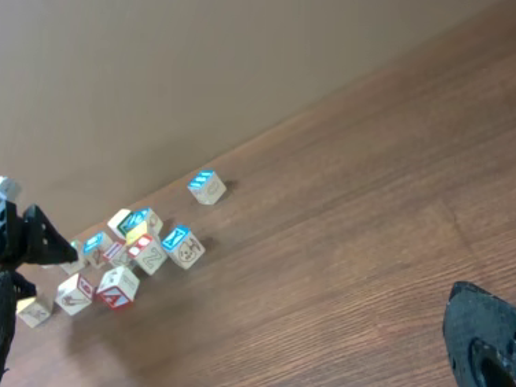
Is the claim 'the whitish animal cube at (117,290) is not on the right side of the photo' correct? yes
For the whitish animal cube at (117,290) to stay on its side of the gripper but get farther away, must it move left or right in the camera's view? left
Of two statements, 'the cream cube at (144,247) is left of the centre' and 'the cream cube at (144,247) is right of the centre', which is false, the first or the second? the second
